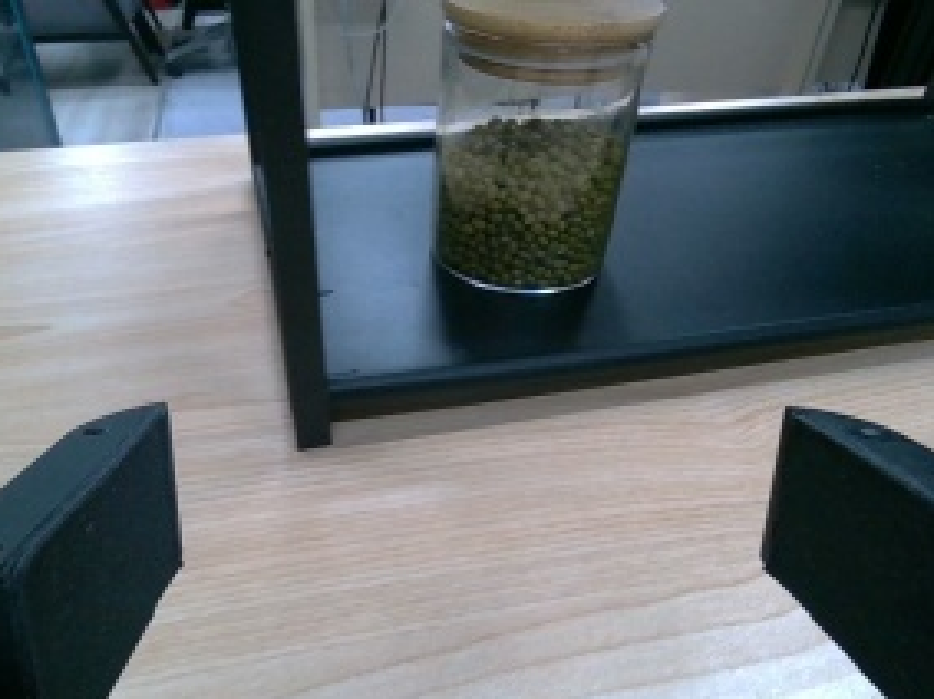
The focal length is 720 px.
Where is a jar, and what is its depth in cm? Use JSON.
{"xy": [542, 57], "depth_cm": 19.9}
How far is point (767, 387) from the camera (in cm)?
22.1
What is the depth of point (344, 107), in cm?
150.5
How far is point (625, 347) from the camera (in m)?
0.21
